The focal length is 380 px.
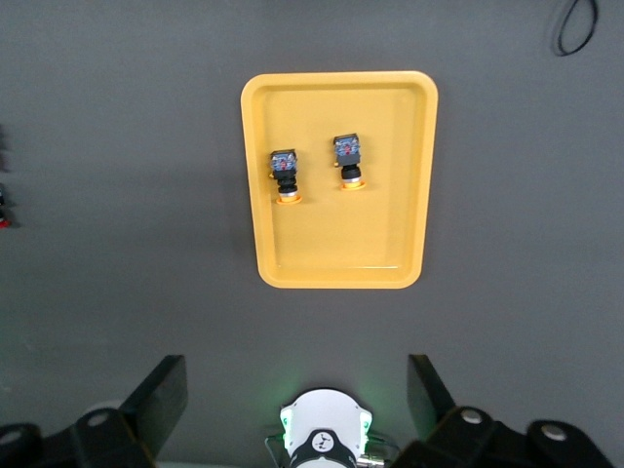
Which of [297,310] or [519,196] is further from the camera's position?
[297,310]

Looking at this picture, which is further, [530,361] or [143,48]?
[530,361]

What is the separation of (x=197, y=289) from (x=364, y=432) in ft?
1.459

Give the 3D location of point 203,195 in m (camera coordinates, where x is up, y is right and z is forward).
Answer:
(0.064, -0.179, 0.607)

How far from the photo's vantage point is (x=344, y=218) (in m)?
0.608

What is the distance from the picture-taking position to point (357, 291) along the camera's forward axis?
26.15 inches

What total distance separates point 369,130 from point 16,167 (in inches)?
22.31

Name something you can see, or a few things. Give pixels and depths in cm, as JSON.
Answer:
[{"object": "tray", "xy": [336, 253], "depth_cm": 63.5}]

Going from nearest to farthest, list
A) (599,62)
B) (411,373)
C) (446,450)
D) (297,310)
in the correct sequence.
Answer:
(446,450) < (411,373) < (599,62) < (297,310)

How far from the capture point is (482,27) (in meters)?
0.488

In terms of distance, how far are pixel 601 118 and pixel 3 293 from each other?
1.049 metres

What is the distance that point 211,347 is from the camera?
73.7 cm

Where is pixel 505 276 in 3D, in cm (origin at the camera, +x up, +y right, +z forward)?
(-7.0, 32.4, 63.7)

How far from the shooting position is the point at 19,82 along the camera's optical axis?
0.549 meters

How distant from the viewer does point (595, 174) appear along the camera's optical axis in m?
0.558

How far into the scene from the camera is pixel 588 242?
604 millimetres

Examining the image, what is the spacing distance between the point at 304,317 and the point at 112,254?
1.179 ft

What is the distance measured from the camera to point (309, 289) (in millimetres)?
669
